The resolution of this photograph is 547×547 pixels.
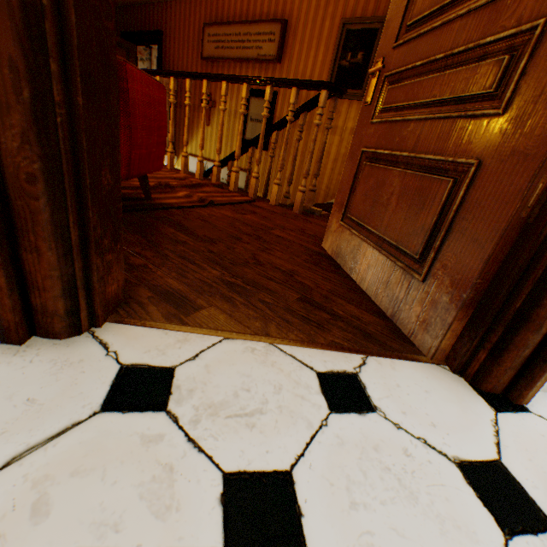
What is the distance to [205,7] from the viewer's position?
213 inches

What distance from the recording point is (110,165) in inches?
30.8

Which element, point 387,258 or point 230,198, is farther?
point 230,198

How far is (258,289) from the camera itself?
4.33ft

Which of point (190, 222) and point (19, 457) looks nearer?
point (19, 457)

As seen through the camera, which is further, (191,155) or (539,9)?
(191,155)

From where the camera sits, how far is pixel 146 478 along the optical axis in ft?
1.76

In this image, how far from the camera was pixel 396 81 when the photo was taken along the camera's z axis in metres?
1.45

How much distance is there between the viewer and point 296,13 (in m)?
4.45

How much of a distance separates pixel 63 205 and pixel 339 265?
152 centimetres

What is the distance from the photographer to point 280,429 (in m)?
0.69

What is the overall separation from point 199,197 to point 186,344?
2.02 m

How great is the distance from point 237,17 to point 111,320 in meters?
6.43

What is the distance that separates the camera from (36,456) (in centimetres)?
53

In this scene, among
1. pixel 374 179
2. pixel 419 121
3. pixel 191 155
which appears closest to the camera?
pixel 419 121

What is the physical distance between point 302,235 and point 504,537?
77.8 inches

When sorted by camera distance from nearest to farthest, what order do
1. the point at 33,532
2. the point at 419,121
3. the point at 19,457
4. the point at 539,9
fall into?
1. the point at 33,532
2. the point at 19,457
3. the point at 539,9
4. the point at 419,121

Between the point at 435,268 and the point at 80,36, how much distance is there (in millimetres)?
1262

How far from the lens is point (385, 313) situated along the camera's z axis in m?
1.35

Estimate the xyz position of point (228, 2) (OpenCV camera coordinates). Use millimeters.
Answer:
(-838, -5050, 5105)

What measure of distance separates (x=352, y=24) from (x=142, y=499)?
5503mm

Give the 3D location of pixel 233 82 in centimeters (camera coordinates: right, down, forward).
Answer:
(-46, -222, 319)

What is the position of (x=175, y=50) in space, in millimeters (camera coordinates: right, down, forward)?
(-2196, -4996, 6137)
